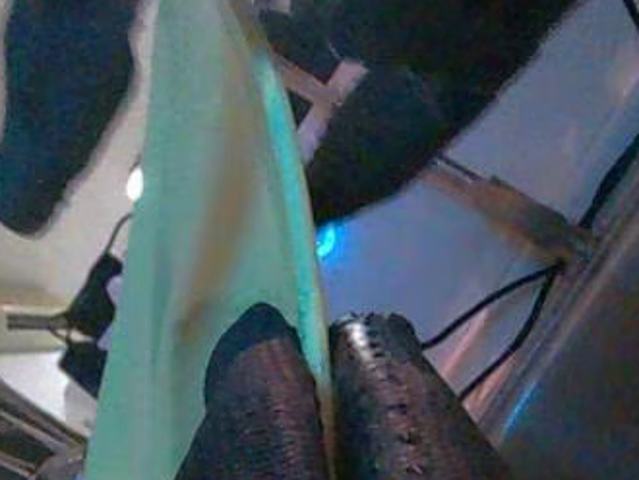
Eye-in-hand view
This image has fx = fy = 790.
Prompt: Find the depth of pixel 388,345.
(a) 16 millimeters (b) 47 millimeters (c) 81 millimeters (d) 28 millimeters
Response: (c)

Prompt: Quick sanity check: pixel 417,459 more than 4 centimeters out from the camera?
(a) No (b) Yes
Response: (b)

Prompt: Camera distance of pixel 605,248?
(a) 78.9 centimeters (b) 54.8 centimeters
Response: (b)

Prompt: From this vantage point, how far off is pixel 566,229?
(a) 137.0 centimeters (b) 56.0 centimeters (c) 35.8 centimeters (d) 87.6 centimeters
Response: (b)

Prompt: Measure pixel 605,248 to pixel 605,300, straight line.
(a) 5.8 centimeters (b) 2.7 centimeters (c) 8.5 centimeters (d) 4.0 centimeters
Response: (d)

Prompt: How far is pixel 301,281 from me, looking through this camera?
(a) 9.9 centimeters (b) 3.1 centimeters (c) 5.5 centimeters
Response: (a)

